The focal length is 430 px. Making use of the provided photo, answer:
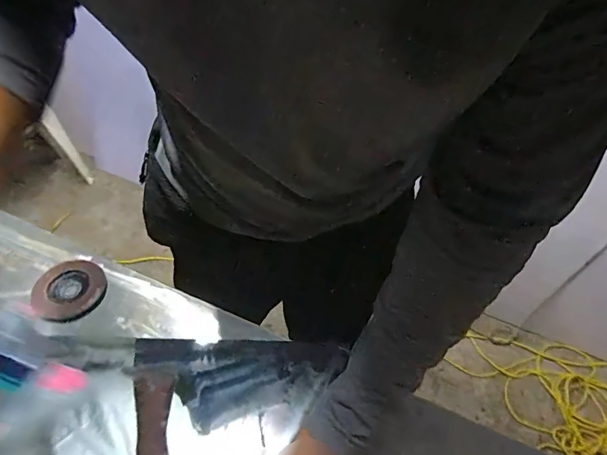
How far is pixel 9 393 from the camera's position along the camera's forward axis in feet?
0.745

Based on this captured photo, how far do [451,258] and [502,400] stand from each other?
115.3 cm

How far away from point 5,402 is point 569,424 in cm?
142.2

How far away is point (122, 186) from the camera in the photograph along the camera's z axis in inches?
70.80

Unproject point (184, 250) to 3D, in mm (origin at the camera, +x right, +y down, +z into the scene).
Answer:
(-173, 33, 632)

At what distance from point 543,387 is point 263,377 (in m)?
1.180

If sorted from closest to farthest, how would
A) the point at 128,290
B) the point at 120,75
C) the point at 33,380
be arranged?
the point at 33,380
the point at 128,290
the point at 120,75

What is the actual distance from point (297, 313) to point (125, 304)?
0.266 meters

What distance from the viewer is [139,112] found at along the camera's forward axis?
1544 millimetres

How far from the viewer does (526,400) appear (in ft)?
4.260

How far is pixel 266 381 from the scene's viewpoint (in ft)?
1.575

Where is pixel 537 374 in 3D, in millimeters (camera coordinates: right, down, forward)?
(727, 455, 1346)

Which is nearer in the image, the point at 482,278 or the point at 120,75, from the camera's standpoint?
the point at 482,278

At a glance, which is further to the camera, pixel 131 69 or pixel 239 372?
pixel 131 69

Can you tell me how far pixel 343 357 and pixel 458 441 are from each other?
16.6 centimetres

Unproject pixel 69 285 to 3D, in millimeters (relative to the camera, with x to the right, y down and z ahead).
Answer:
(-334, 82, 618)

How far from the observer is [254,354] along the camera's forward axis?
497 millimetres

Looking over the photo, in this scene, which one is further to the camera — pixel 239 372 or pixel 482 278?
pixel 239 372

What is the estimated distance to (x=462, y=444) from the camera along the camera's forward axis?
1.635ft

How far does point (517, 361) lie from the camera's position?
1.385m

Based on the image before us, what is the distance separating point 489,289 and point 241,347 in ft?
0.913

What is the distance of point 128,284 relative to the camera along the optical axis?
2.084 feet

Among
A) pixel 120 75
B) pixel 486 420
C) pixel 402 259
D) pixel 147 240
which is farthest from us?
pixel 147 240
